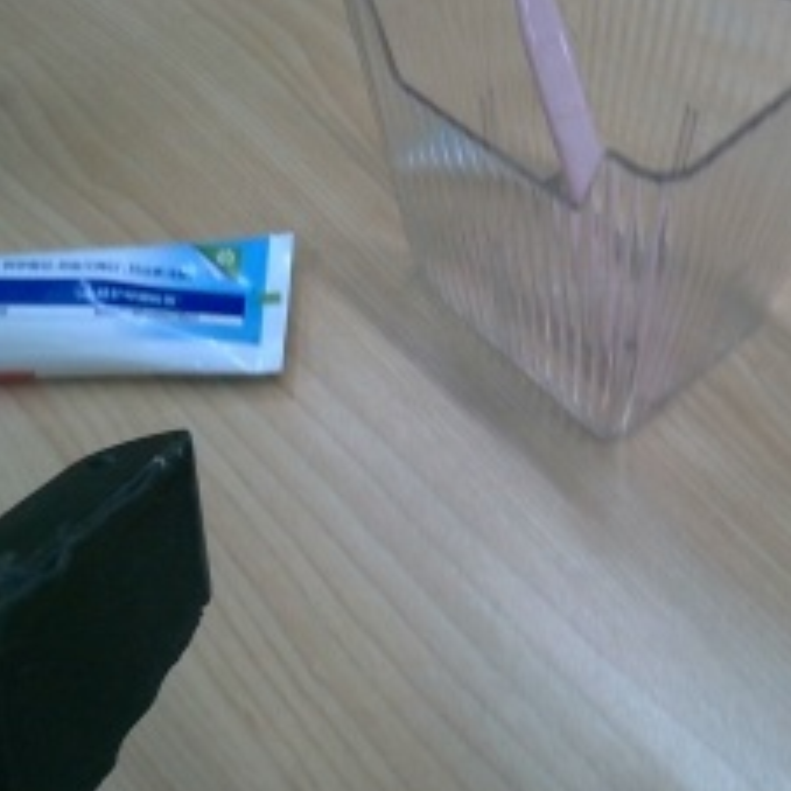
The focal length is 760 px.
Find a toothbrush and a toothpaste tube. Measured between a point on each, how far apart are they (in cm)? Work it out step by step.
Toothbrush: pixel (544, 33), depth: about 20.1 cm
Toothpaste tube: pixel (173, 309), depth: about 24.1 cm
Offset across the image: about 13.4 cm
Depth offset = 24.1 - 20.1 = 4.0 cm
Total distance = sqrt(offset across the image^2 + depth offset^2) = sqrt(13.4^2 + 4.0^2) = 14.0 cm
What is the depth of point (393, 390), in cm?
24.2
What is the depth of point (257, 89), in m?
0.329
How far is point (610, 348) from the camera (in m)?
0.190
